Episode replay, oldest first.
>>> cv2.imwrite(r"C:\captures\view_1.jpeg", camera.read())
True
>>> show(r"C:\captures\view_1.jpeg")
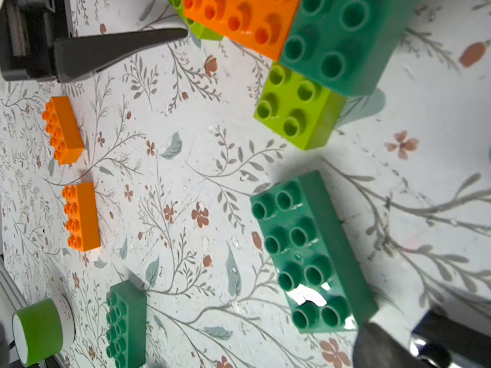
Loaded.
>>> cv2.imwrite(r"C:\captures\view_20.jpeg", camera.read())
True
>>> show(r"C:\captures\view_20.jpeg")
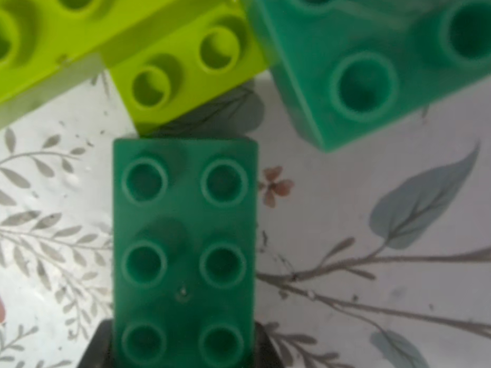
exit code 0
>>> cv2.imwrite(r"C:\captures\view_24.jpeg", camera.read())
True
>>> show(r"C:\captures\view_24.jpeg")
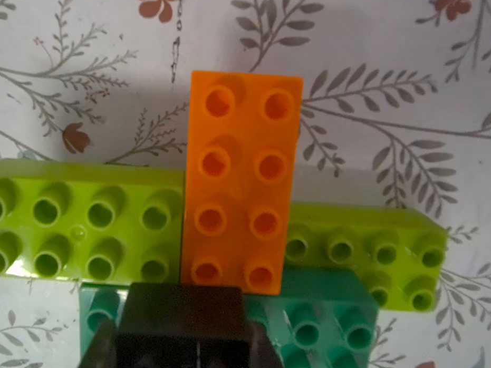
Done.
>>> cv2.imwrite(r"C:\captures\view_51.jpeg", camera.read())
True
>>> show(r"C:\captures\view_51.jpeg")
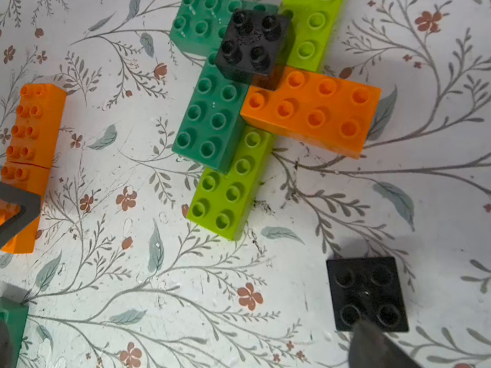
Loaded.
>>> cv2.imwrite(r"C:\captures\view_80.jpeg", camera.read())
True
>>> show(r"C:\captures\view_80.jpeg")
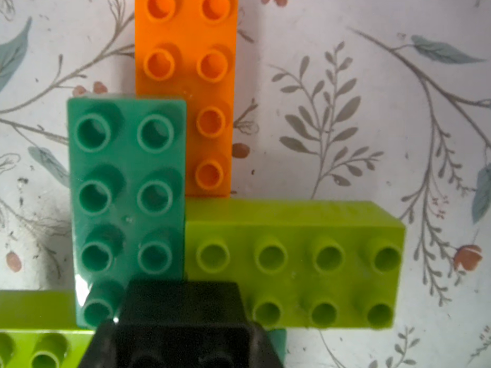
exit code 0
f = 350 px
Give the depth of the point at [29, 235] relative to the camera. 0.131 meters
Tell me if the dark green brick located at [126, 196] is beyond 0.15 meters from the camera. no
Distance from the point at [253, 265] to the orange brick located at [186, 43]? 0.063 meters
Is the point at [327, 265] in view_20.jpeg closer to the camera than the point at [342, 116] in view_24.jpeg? yes
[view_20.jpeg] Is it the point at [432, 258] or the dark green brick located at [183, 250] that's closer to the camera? the dark green brick located at [183, 250]
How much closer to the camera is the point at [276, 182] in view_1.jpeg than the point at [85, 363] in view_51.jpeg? 0.043 meters
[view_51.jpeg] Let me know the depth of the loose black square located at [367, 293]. 0.193 meters
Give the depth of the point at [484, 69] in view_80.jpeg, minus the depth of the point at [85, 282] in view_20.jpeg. 0.043 meters
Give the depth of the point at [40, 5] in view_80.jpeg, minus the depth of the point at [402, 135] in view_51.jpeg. -0.109 meters
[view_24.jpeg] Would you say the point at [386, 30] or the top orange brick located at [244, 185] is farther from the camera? the point at [386, 30]
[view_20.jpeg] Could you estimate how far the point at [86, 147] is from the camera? 0.096 meters
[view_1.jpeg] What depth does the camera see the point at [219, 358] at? 0.256 meters
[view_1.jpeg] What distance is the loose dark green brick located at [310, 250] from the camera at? 0.173 meters
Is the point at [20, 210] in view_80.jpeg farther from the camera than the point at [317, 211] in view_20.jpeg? yes
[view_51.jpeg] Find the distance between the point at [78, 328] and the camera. 0.249 meters
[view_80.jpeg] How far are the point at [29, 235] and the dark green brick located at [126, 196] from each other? 0.070 meters
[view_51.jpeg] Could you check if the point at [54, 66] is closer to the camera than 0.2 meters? no
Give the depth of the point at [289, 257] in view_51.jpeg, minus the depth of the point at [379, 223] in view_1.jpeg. 0.052 meters
